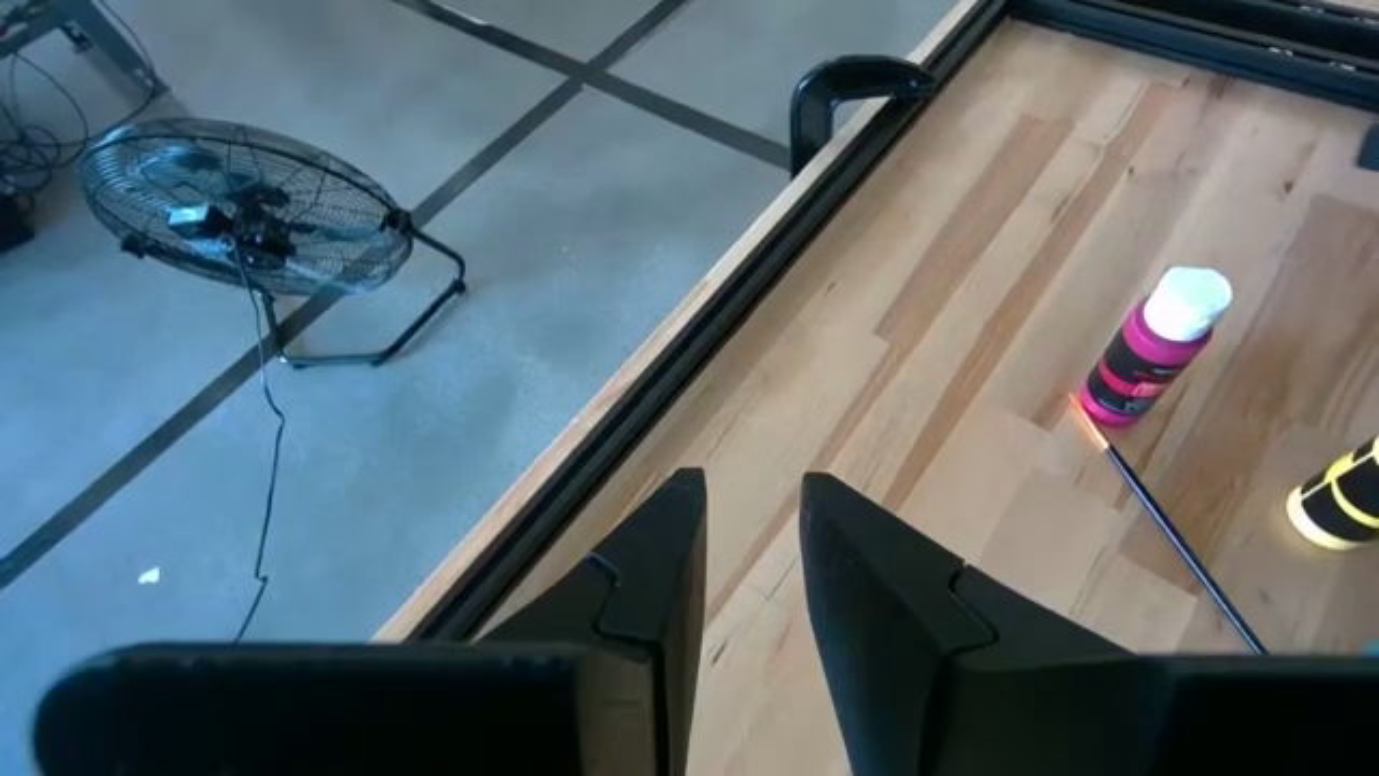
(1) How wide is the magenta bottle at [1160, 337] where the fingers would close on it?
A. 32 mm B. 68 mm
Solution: A.
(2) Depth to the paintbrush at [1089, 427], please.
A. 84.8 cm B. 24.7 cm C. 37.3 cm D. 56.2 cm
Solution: C.
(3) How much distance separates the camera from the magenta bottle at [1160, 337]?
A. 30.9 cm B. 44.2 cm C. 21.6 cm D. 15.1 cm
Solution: A.
